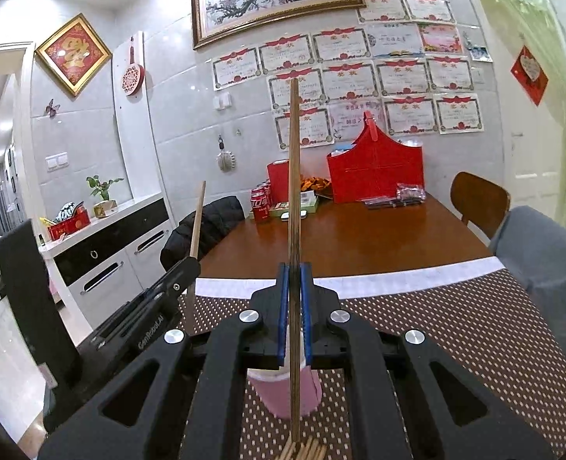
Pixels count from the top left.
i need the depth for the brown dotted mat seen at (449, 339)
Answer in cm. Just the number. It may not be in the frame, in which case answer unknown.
27.9
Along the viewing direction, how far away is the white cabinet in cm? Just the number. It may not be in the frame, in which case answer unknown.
103.0
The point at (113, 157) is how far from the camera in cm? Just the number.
132.3
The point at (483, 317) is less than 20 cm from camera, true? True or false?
false
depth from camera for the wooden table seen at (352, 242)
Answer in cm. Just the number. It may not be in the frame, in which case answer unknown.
66.9
